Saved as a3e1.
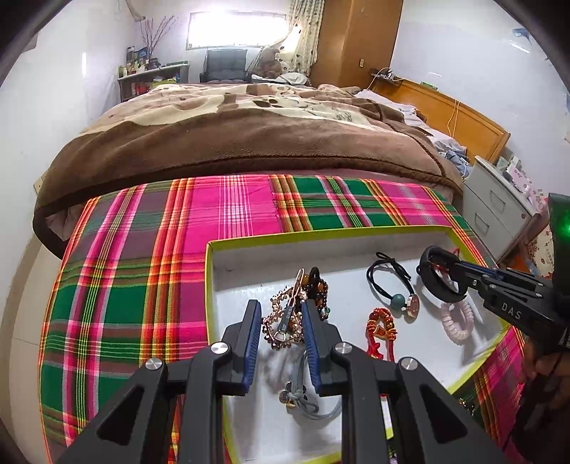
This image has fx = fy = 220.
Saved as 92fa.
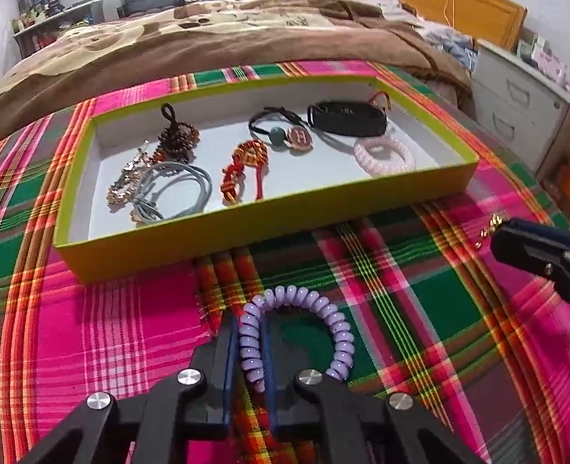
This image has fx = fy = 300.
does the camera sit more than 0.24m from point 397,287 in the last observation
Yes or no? no
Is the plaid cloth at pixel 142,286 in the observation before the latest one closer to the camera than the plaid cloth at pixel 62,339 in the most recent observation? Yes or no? no
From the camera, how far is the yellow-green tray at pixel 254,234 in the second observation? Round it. about 0.15m
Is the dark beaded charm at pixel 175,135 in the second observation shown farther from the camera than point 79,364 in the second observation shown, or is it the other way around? the dark beaded charm at pixel 175,135 in the second observation shown
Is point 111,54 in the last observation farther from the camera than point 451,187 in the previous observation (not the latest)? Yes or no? no
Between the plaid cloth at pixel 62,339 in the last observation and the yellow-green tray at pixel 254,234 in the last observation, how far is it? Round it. about 0.12m
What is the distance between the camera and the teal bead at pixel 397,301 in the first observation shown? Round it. about 0.16m
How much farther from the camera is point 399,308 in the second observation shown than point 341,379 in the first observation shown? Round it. 0.07m
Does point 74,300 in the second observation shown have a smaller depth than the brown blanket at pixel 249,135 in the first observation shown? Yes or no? yes
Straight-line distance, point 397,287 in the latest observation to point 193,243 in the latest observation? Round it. about 0.11m
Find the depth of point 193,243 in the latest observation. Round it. about 0.14m
